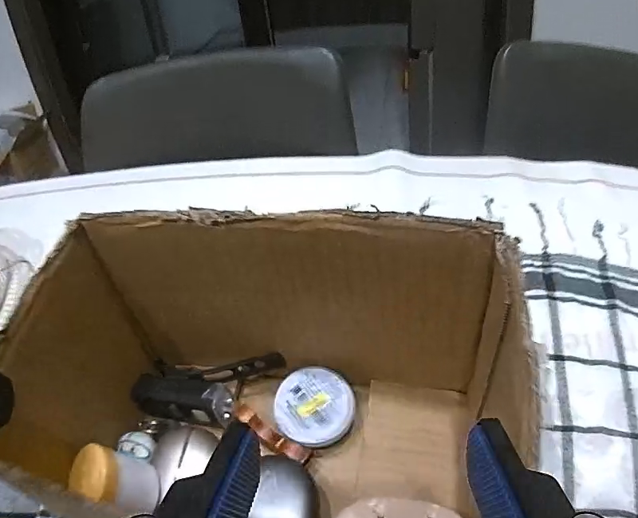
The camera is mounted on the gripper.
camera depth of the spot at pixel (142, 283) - 283 millimeters
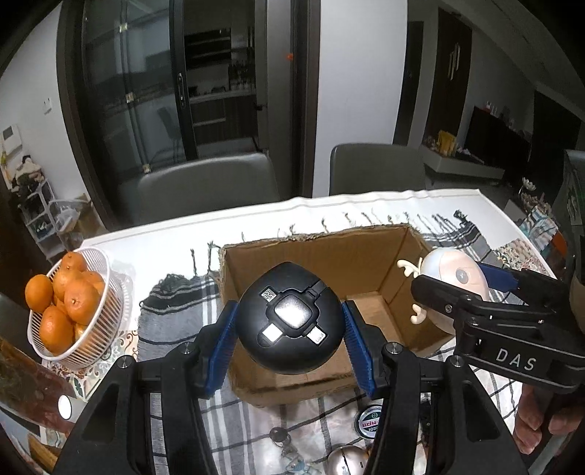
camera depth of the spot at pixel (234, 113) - 2592 millimeters
